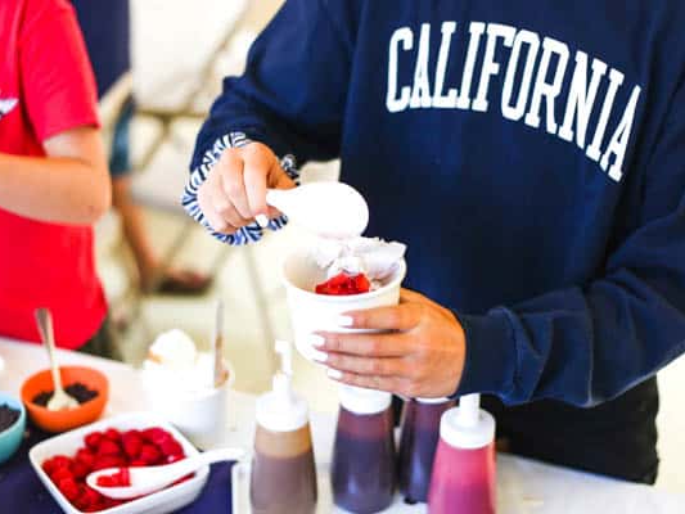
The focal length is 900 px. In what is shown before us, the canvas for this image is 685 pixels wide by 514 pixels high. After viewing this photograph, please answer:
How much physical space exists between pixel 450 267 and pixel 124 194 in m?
1.79

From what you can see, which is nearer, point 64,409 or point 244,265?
point 64,409

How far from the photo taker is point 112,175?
2.65 metres

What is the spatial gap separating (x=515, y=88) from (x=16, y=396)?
74 centimetres

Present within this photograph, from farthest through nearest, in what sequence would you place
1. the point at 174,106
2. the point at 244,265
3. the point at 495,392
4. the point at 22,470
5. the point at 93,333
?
the point at 244,265, the point at 174,106, the point at 93,333, the point at 22,470, the point at 495,392

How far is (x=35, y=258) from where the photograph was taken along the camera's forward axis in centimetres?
136

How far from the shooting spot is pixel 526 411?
3.89ft

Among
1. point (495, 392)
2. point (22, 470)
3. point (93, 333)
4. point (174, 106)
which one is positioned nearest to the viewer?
point (495, 392)

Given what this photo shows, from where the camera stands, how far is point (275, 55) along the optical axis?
3.81 feet

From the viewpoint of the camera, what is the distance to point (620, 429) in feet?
3.85

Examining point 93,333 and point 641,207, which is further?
point 93,333

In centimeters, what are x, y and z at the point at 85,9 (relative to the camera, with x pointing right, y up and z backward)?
(-57, 55, -199)

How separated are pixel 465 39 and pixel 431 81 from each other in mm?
64

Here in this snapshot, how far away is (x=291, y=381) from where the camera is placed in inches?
36.2

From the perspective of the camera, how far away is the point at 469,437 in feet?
2.94

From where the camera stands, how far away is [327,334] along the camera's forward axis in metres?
0.80

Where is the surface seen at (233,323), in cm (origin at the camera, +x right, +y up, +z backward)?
(-34, -20, -277)

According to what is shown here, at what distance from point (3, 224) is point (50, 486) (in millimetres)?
482

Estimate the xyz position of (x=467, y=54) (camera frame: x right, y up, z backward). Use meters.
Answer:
(0.15, 0.24, -1.06)

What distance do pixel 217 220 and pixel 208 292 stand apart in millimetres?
2003

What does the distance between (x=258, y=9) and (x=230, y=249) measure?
104 cm

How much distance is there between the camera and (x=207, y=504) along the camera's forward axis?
101 centimetres
